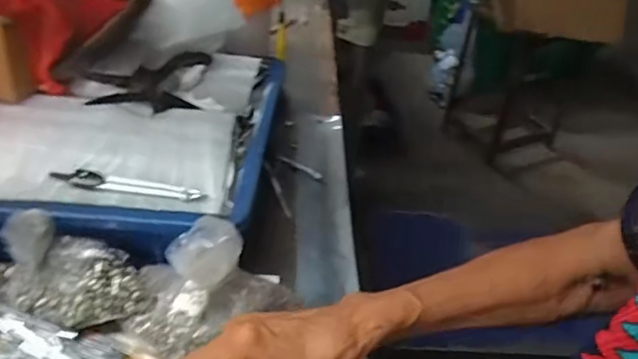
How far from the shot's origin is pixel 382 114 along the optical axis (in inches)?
74.92

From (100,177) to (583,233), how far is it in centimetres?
36.3

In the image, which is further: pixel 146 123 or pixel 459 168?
pixel 459 168

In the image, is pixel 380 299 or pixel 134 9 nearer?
pixel 380 299

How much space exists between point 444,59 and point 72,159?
1.944 m

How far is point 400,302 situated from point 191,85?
316 millimetres

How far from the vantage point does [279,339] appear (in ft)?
0.957

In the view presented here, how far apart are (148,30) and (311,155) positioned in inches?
8.53

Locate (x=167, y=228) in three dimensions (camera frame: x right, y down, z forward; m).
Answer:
(-0.111, 0.036, 0.378)

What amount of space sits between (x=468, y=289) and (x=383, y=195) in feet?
3.422

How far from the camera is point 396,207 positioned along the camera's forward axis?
4.406 ft

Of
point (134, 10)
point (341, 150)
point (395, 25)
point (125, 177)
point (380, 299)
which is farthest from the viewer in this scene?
point (395, 25)

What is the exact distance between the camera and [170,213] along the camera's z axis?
0.382m

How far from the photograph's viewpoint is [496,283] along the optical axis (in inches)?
13.42

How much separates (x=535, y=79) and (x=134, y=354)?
6.899ft

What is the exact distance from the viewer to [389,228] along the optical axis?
4.329 ft

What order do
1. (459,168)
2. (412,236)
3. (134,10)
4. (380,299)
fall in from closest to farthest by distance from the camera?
(380,299), (134,10), (412,236), (459,168)

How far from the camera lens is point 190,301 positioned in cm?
36.6

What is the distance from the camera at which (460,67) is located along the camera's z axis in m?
1.898

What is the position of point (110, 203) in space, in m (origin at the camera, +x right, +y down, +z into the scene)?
(-0.158, 0.018, 0.390)

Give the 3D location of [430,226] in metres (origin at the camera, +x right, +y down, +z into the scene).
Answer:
(0.287, 0.122, 1.300)

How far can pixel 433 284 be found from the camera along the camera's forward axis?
1.105 feet
